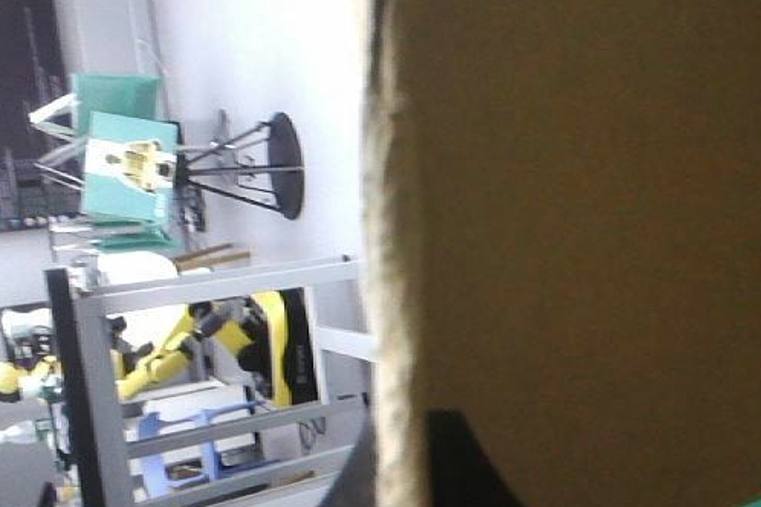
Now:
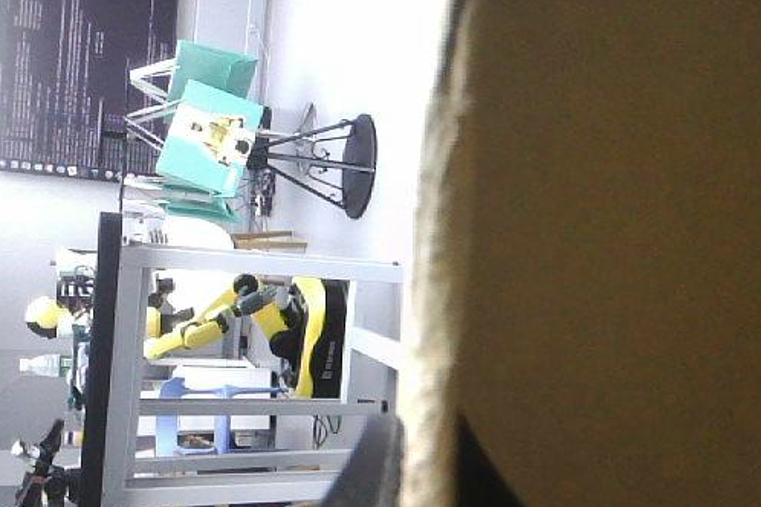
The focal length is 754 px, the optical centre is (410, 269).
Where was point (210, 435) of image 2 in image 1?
[197, 463]
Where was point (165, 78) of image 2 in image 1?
[68, 115]
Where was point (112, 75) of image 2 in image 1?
[10, 121]
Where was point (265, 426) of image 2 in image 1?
[250, 442]
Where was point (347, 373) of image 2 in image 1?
[321, 373]
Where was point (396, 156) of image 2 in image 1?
[322, 148]
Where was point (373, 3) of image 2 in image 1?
[264, 0]
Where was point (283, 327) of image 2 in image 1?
[247, 341]
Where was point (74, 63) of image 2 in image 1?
out of view
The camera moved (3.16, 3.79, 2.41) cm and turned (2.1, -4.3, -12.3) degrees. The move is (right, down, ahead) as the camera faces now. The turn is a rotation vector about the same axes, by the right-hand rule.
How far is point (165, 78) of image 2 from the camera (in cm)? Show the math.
Match in image 1: (68, 115)
Lens distortion: small
Corrected for the turn = (68, 115) rotated by (-2.1, 4.3, 12.3) degrees = (172, 87)
Shift in y = 87 − 78 = 9 px, too small to triangulate
Estimated depth ≈ 346.1 cm
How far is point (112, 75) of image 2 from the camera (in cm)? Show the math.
Match in image 1: (10, 121)
Lens distortion: small
Corrected for the turn = (10, 121) rotated by (-2.1, 4.3, 12.3) degrees = (118, 82)
Shift in y = 82 − 75 = 7 px, too small to triangulate
Estimated depth ≈ 493.4 cm
